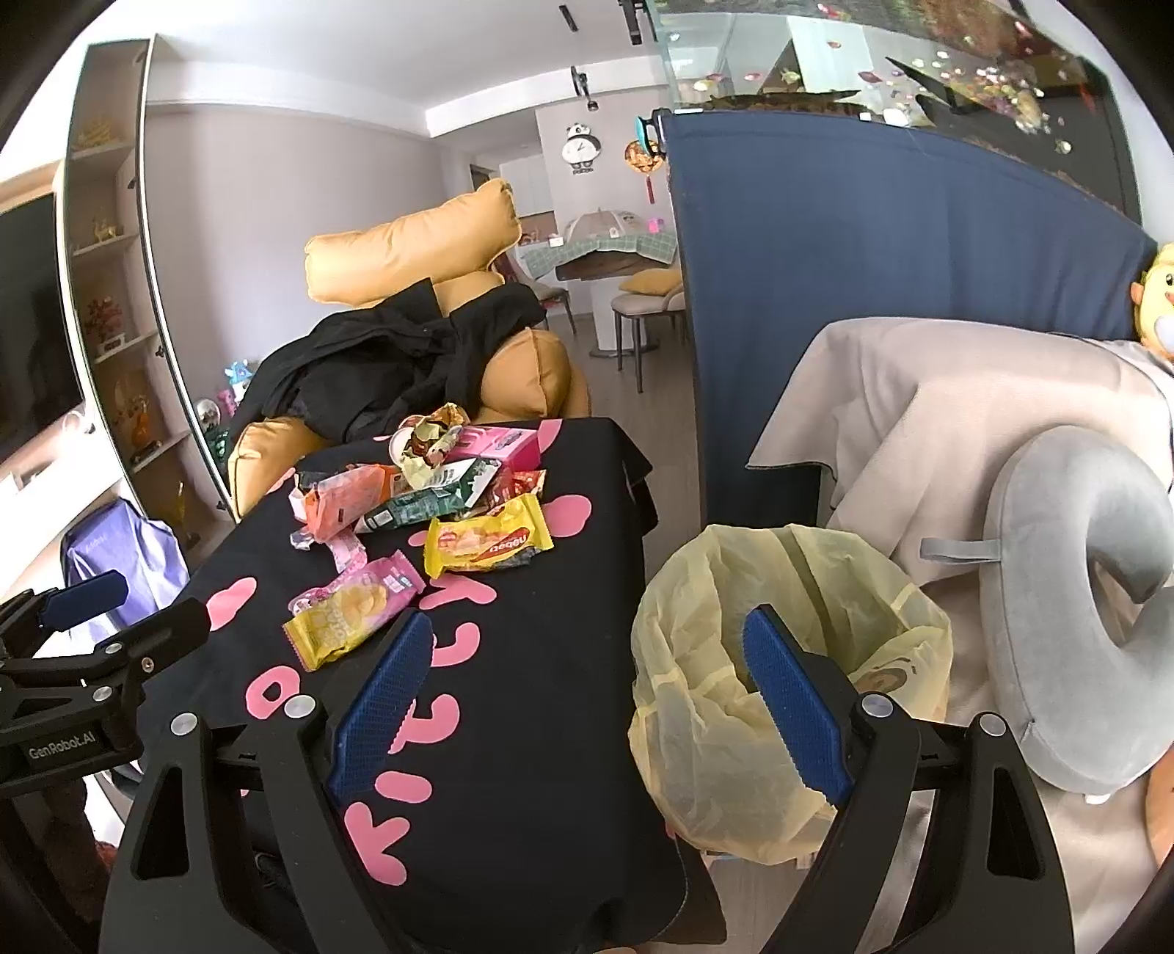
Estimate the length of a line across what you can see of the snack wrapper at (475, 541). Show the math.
Physical size ~ 11.8 cm
Opposite edges: (425, 555), (545, 523)
Apparent size = sqrt((545 - 425)**2 + (555 - 523)**2) = 124 px
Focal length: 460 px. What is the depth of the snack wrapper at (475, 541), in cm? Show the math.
Depth = focal length * physical size / apparent size = 460 * 11.8 / 124 = 43.8 cm
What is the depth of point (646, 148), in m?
0.704
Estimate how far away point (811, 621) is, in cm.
36.3
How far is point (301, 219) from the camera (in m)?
2.095
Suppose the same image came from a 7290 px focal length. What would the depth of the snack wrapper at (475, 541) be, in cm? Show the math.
Depth = focal length * physical size / apparent size = 7290 * 11.8 / 124 = 693.7 cm
